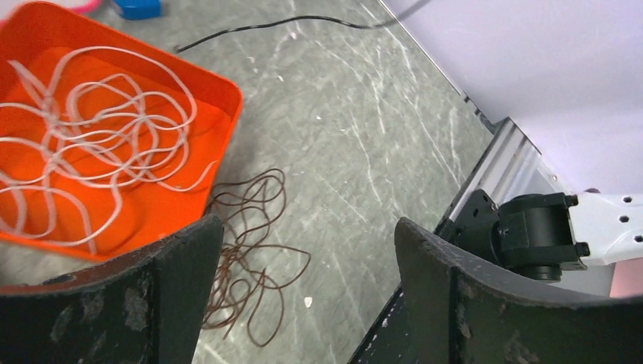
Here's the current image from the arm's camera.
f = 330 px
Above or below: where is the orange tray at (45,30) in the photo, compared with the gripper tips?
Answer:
Above.
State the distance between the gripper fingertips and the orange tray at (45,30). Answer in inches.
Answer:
~12.1 inches.
